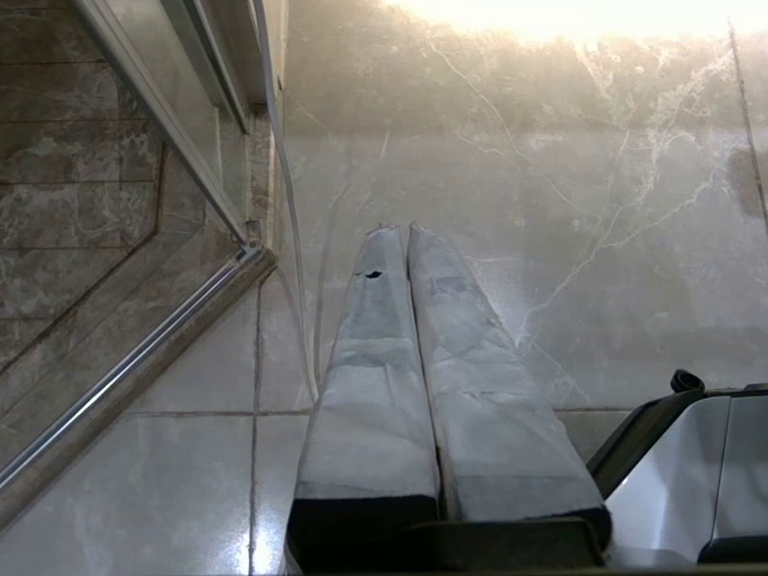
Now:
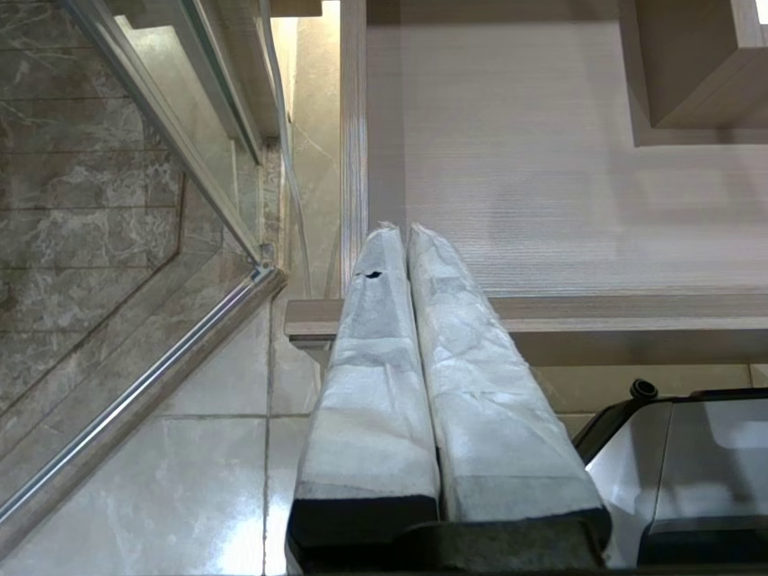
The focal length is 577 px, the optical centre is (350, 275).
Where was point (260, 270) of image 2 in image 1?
[247, 250]
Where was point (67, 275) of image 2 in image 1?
[32, 256]
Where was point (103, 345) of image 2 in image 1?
[71, 334]
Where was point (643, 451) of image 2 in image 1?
[697, 451]
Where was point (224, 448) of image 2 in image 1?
[205, 450]
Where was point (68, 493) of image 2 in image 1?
[30, 501]
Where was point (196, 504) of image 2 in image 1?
[174, 513]
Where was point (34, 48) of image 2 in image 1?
out of view
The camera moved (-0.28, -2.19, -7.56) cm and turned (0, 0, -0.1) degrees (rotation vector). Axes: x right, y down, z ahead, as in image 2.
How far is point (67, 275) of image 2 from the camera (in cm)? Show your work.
In image 1: (32, 256)
Lens distortion: small
Without the rotation = (32, 256) rotated by (0, 0, 0.1) degrees = (32, 255)
Parallax in x = 32 − 67 = -35 px
Pixels from centre = 32 − 350 = -318 px
Depth = (focal length × move right − pixels from centre × move ahead) ÷ parallax = (577 × (-0.28) − (-318) × (-7.56)) ÷ (-35) = (-161.56 − 2404.08) ÷ (-35) = -2565.64 ÷ (-35) = 73.3 cm
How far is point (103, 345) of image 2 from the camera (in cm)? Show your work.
In image 1: (71, 334)
Lens distortion: small
Without the rotation = (71, 334) rotated by (0, 0, 0.1) degrees = (71, 334)
Parallax in x = 71 − 103 = -32 px
Pixels from centre = 71 − 350 = -279 px
Depth = (focal length × move right − pixels from centre × move ahead) ÷ parallax = (577 × (-0.28) − (-279) × (-7.56)) ÷ (-32) = (-161.56 − 2109.24) ÷ (-32) = -2270.8 ÷ (-32) = 71.0 cm
